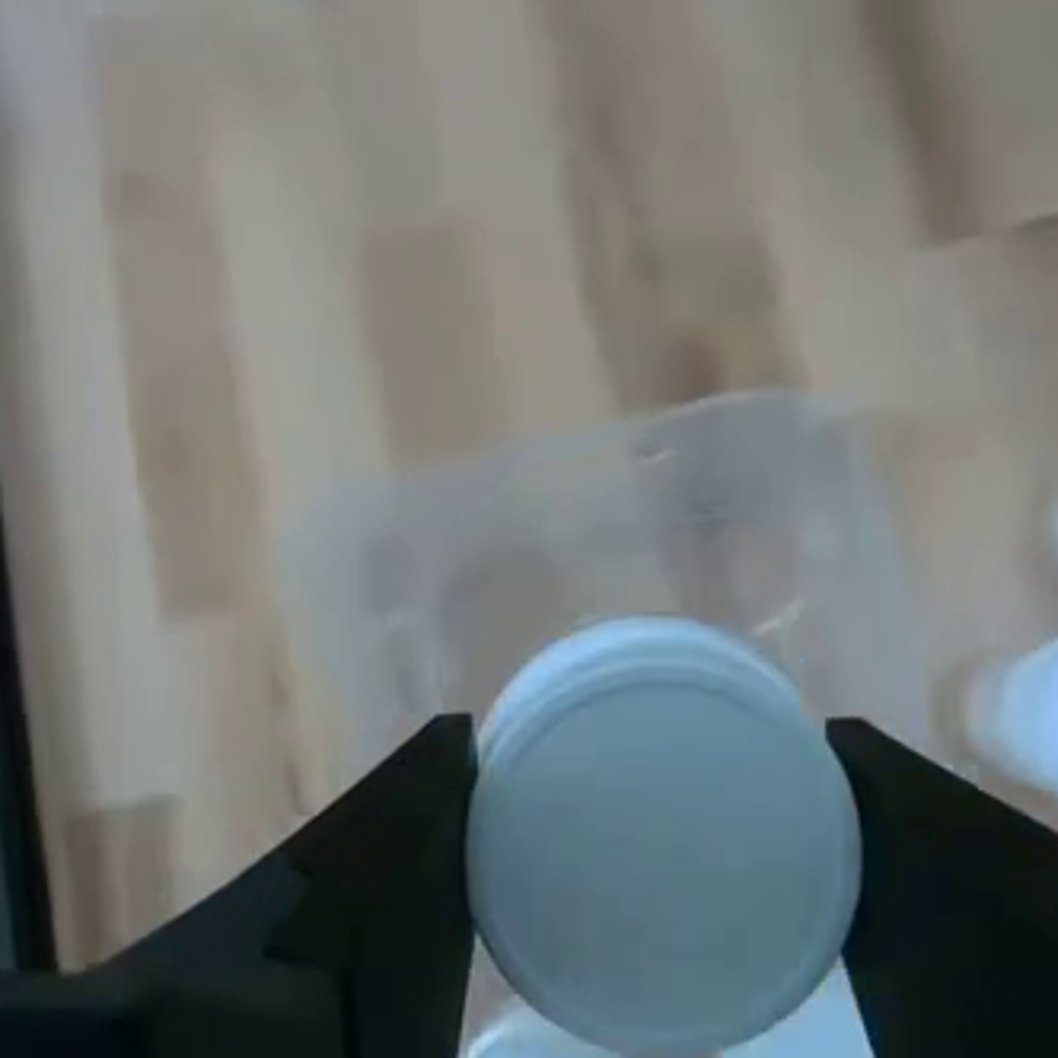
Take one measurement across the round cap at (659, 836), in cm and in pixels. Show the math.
Real span ≈ 3.4 cm
Opposite edges: (470, 836), (858, 836)
Span in pixels = 858 - 470 = 388 px
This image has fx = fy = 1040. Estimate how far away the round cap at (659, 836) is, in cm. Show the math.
Distance from the camera = focal length × real span / span in pixels = 1040 × 3.4 / 388 = 9.1 cm
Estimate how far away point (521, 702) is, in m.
0.10
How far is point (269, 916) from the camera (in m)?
0.07
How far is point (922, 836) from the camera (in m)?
0.08
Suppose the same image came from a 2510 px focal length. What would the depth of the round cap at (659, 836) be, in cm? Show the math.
Distance from the camera = focal length × real span / span in pixels = 2510 × 3.4 / 388 = 22.0 cm
